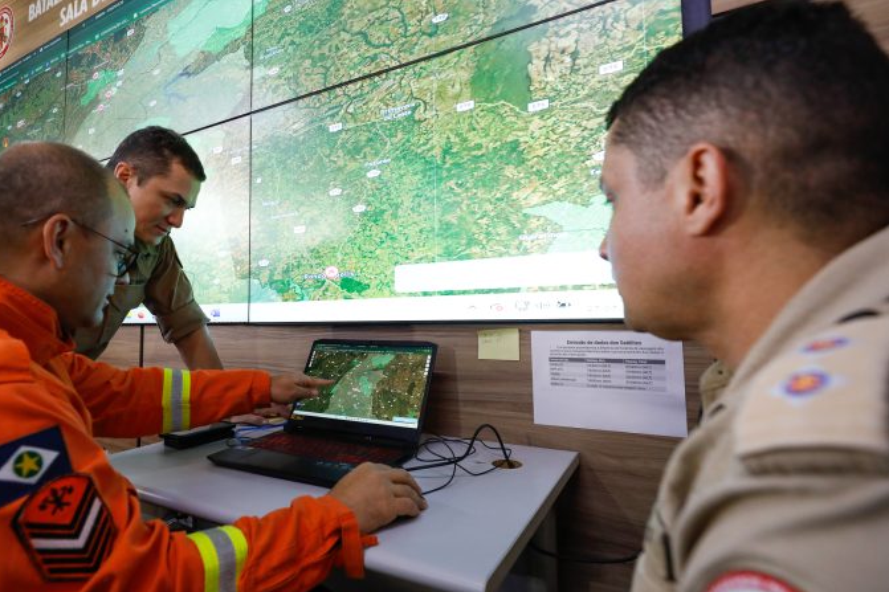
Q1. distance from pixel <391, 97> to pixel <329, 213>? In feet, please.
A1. 1.1 feet

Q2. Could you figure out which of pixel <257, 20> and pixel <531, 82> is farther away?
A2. pixel <257, 20>

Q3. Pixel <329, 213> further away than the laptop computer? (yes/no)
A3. yes

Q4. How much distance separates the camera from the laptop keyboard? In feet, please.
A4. 3.6 feet

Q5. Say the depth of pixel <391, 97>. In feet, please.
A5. 4.5 feet

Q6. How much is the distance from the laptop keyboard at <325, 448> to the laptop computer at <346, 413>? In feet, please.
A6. 0.4 feet

